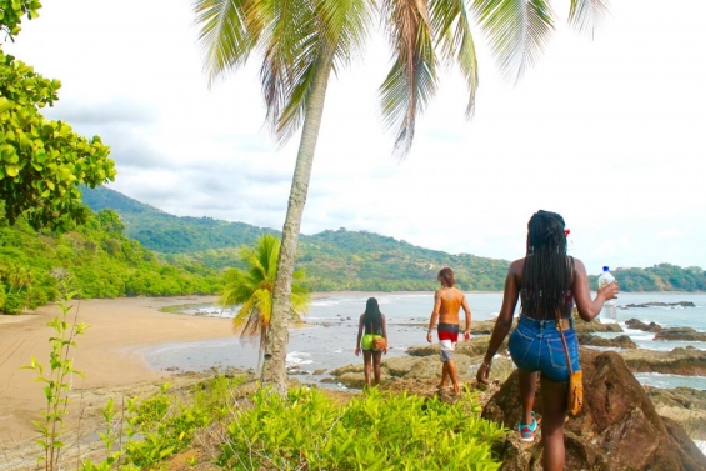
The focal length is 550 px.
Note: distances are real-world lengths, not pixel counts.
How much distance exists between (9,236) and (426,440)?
140ft

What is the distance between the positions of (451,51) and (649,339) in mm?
31946

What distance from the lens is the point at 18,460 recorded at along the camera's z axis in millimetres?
8134

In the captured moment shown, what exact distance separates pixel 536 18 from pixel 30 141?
24.8 ft

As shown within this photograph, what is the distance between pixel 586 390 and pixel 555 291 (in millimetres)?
1267

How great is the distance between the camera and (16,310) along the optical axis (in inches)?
1125

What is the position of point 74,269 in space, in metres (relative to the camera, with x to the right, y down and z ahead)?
(-20.76, 2.50, 40.98)

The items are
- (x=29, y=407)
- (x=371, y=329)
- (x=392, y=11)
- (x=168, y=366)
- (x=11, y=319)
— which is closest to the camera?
(x=392, y=11)

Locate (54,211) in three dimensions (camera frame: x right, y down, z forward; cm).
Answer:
(-246, -20, 452)

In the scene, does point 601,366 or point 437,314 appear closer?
point 601,366

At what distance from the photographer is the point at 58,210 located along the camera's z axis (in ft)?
14.6

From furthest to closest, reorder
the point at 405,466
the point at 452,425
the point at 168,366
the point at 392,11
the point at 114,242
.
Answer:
the point at 114,242 > the point at 168,366 > the point at 392,11 > the point at 452,425 > the point at 405,466

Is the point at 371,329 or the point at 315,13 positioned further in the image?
the point at 371,329

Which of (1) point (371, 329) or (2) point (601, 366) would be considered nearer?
(2) point (601, 366)

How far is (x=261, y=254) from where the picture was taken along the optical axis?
578 inches

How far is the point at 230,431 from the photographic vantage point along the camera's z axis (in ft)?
9.89

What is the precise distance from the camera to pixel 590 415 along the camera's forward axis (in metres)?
4.04

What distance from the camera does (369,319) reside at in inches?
369

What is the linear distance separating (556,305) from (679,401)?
1235 cm

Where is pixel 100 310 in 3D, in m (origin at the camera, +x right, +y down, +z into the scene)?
(-16.77, 4.97, 36.63)

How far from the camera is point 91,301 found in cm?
4114

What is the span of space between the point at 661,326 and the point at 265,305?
4065 centimetres

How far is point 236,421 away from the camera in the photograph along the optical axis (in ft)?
9.77
